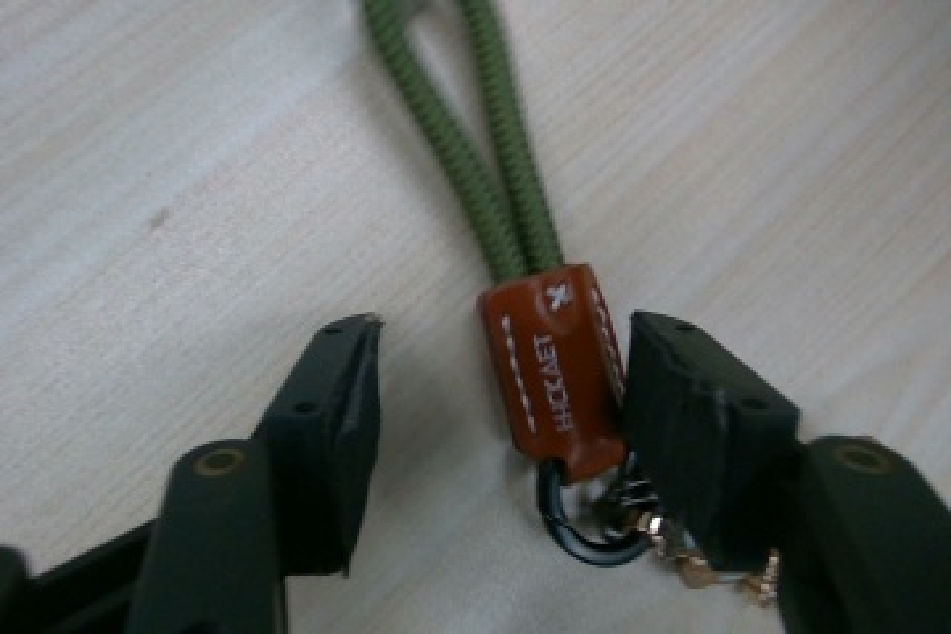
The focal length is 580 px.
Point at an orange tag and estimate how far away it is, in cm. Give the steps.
Location: (545, 313)
Opposite edges: (533, 275), (588, 476)
Size in the image = sqrt((588 - 533)^2 + (476 - 275)^2) = 208 px
Actual size ≈ 3.9 cm
Distance from the camera = focal length * actual size / size in the image = 580 * 3.9 / 208 = 10.9 cm
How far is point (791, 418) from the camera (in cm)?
6.5
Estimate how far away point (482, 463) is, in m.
0.113
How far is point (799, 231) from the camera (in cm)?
12.6
